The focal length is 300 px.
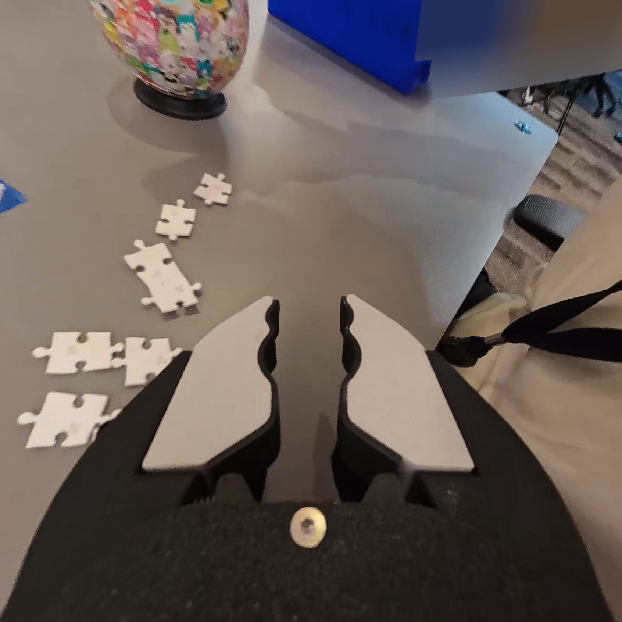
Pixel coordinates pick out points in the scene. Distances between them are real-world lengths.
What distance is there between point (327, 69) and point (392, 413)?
1.748 feet

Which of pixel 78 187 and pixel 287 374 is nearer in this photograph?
pixel 287 374

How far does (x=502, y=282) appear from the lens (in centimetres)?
137.9

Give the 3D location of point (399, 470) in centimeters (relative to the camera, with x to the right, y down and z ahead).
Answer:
(1.9, 3.4, 6.2)

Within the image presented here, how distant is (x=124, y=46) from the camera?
0.812ft

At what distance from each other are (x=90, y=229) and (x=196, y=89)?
0.548 ft

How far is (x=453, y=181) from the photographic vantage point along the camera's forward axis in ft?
1.260

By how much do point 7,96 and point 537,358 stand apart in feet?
1.609

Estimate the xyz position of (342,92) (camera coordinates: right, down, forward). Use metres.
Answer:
(0.043, -0.303, 0.425)

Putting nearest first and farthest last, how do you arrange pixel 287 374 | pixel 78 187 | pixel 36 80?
pixel 287 374
pixel 78 187
pixel 36 80

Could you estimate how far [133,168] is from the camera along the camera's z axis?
25.7cm

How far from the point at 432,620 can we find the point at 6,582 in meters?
0.183

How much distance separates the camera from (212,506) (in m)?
0.050

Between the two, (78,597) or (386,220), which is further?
(386,220)

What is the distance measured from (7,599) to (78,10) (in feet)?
1.768

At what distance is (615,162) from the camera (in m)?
2.549

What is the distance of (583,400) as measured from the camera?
0.176m

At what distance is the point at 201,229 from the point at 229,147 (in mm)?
114

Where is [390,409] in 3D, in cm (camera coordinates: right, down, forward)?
(2.0, 2.5, 7.3)

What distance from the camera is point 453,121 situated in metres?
0.473

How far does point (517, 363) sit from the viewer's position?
0.249 m

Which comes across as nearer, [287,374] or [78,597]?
[78,597]

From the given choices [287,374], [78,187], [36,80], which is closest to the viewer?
[287,374]
